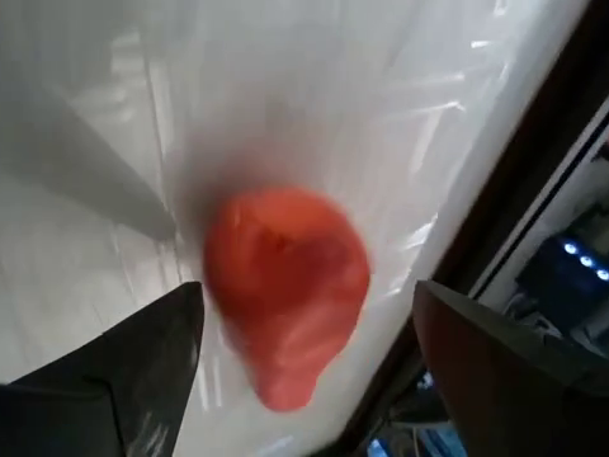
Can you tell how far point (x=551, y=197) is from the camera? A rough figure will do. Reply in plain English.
The estimated depth of point (x=551, y=197) from the camera is 7 inches.
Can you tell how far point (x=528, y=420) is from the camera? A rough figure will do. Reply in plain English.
The estimated depth of point (x=528, y=420) from the camera is 3 inches.
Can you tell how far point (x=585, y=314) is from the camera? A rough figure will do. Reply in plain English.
The estimated depth of point (x=585, y=314) from the camera is 109 inches.
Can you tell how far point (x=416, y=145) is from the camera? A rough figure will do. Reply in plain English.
The estimated depth of point (x=416, y=145) from the camera is 5 inches.
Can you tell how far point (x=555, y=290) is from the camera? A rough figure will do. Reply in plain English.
The estimated depth of point (x=555, y=290) from the camera is 115 inches.
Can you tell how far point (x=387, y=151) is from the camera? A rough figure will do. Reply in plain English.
The estimated depth of point (x=387, y=151) from the camera is 4 inches.
